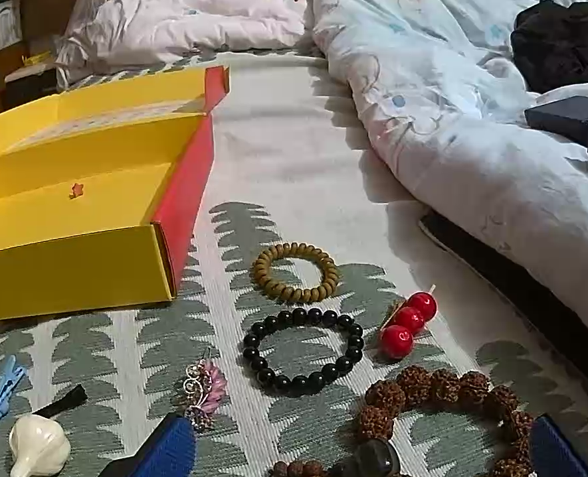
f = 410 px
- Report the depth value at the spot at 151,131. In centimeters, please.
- Roughly 43 cm.
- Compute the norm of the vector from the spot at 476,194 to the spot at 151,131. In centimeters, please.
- Roughly 34 cm.
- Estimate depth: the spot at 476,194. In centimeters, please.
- Roughly 28 cm.
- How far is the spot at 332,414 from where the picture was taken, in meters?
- Roughly 0.19 m.
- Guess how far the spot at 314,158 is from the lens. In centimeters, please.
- Roughly 44 cm.
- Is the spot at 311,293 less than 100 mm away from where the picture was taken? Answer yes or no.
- No.
